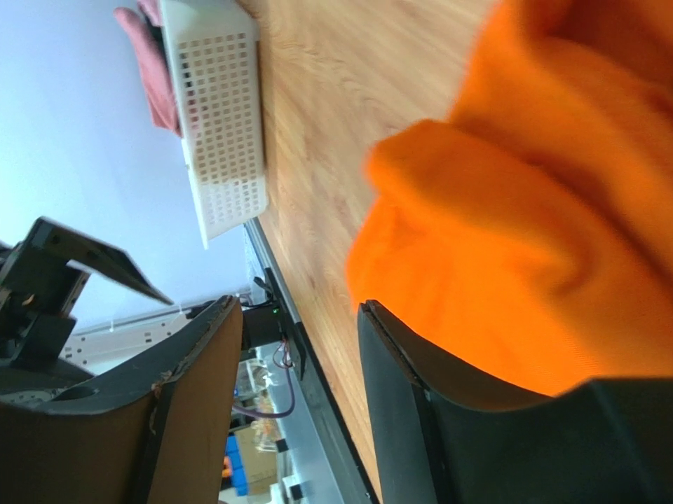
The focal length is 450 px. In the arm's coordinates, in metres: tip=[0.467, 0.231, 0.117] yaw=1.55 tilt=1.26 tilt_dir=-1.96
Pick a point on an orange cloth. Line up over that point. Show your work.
Orange cloth: at (552, 250)
Where the gripper would land: (541, 250)
Gap right in the image ≈ 0.019 m
Gap up in the image ≈ 0.014 m
Image right, in the arm's axes = (cos(yaw), sin(yaw)) = (cos(1.55), sin(1.55)) = (0.021, 1.000)
Image up, in the arm's axes = (-sin(yaw), cos(yaw)) = (-1.000, 0.021)
Move = gap right · image right + gap up · image up = 0.019 · (0.021, 1.000) + 0.014 · (-1.000, 0.021) = (-0.014, 0.019) m
Target = tip + move = (0.467, 0.231) + (-0.014, 0.019) = (0.453, 0.250) m
Length of the move = √((-0.014)² + 0.019²) = 0.024 m
Lined up to begin with (within 0.02 m)? 0.024 ≥ 0.02, so no
